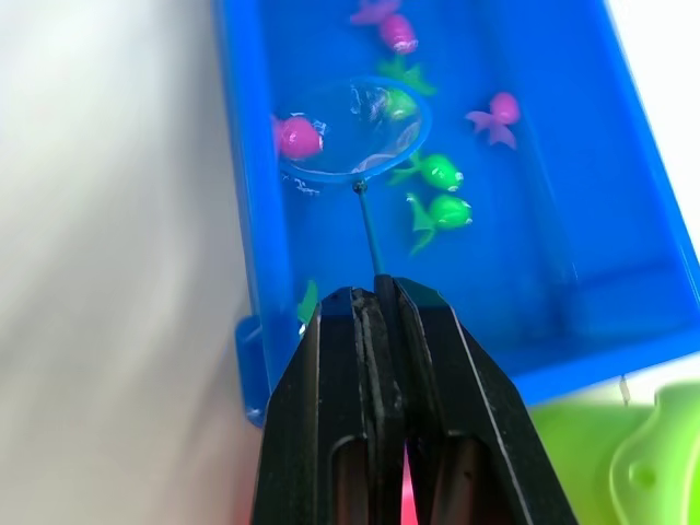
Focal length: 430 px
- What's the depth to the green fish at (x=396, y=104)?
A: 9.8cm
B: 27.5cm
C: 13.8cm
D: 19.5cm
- D
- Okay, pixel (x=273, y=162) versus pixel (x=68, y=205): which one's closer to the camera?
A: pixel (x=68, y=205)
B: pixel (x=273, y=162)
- B
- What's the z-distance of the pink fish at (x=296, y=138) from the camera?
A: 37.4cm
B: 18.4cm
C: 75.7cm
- B
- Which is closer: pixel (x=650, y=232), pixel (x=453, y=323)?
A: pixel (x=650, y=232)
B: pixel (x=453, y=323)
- B
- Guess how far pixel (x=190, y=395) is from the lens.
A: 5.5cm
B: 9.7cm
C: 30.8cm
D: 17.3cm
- D
